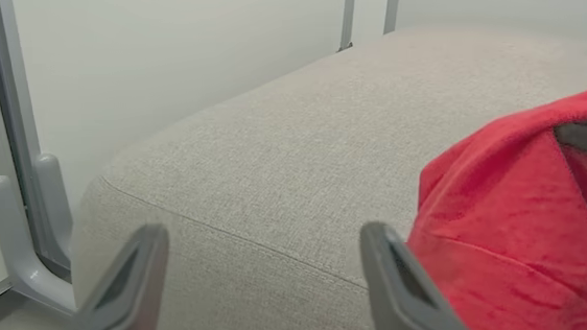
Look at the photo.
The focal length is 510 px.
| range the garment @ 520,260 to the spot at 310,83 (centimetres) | 53.8 |
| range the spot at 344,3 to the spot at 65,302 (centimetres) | 112.1 |
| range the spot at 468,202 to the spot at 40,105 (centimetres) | 68.8 |
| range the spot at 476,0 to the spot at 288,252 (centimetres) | 117.1 |
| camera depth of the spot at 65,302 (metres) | 0.705 |
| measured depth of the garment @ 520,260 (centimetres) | 17.5 |
